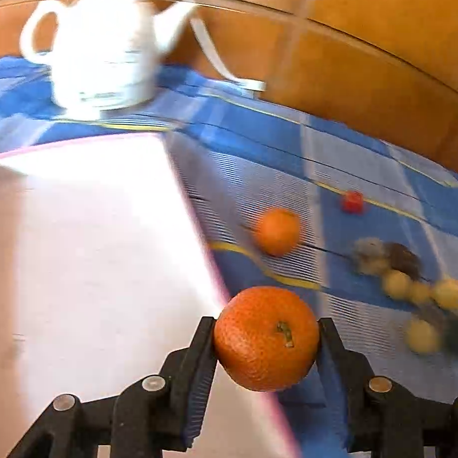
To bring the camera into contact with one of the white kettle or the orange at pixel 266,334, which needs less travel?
the orange

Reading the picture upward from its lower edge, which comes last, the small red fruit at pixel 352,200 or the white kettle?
the white kettle

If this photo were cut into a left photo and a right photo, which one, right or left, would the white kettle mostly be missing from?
right

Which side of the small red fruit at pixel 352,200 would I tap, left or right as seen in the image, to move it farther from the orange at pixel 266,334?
left

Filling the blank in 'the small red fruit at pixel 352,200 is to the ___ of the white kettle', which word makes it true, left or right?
right

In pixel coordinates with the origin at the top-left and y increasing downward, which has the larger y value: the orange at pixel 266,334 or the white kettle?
the orange

